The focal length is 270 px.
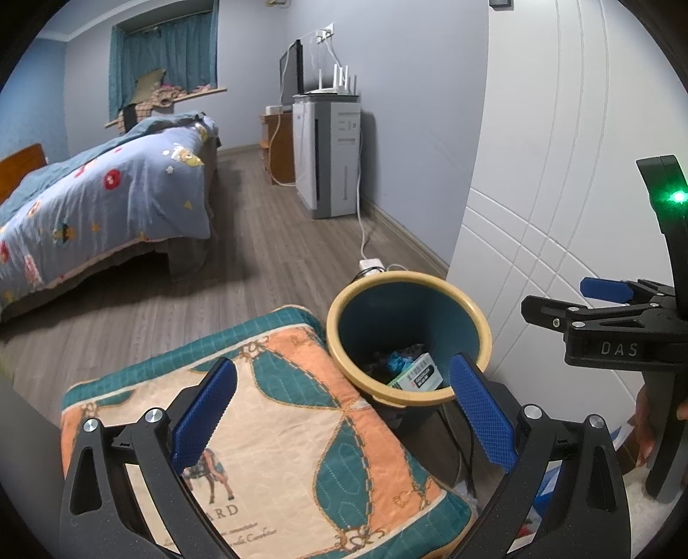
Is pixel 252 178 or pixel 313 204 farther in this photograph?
pixel 252 178

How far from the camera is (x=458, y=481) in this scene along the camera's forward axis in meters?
0.389

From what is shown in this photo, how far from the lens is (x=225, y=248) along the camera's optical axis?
104.5 centimetres

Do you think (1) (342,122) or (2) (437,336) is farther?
(1) (342,122)

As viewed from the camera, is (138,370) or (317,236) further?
(317,236)

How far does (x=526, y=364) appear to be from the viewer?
1.451ft

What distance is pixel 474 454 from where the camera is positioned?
0.431m

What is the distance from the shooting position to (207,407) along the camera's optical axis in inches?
3.10

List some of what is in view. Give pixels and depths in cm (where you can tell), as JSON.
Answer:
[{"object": "patterned cushion", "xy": [275, 430], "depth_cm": 27.4}, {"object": "router", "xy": [336, 86], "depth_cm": 102.6}, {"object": "flowered blue quilt", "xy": [99, 202]}]

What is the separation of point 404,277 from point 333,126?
0.871 m

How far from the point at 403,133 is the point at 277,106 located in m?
1.068

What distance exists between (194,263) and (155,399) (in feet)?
2.381

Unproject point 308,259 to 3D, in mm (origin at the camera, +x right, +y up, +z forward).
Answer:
(-139, 94, 992)

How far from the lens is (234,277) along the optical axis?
896 mm

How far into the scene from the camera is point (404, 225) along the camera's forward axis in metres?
1.065

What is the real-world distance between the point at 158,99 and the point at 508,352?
3.854 metres

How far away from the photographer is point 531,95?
286mm

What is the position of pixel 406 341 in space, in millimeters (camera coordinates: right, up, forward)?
(136, -126, 567)
